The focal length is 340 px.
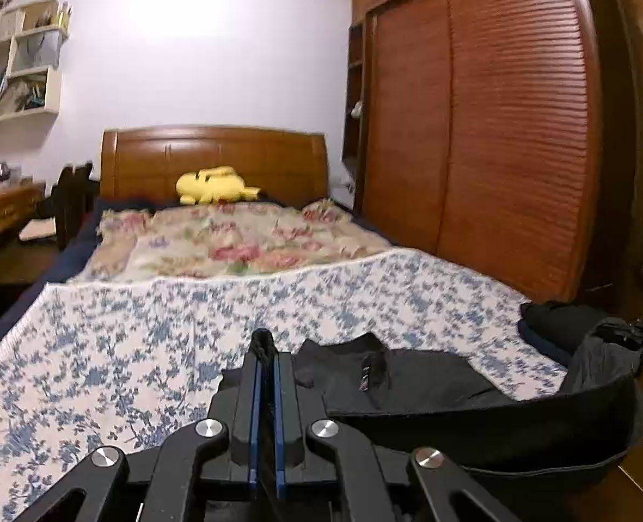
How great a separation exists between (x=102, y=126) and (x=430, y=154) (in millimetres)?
1800

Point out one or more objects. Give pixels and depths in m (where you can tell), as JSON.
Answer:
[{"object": "yellow plush toy", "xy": [217, 185], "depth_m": 1.721}, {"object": "bed", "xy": [146, 350], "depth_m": 0.542}, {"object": "black garment", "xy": [484, 427]}]

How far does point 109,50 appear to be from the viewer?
144.8 cm

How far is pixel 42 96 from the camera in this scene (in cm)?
122.9

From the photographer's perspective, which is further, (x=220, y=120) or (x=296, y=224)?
(x=220, y=120)

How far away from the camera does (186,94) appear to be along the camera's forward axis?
1.76 m

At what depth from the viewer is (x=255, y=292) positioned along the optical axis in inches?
33.50

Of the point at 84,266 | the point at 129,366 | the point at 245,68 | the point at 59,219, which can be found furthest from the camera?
the point at 245,68

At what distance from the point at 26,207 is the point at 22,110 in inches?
23.26

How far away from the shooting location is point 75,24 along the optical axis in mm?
1270

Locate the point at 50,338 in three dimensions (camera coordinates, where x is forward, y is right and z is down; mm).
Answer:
(503, -534, 149)

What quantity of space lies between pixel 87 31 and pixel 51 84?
17.20 inches

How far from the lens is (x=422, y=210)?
57.41 inches

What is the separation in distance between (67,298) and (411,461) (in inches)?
34.90

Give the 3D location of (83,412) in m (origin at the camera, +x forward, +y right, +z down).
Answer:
(0.359, -0.334, 0.216)

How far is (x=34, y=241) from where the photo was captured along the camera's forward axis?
3.781 ft

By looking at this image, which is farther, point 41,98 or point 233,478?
point 41,98

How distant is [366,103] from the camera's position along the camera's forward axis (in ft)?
5.87
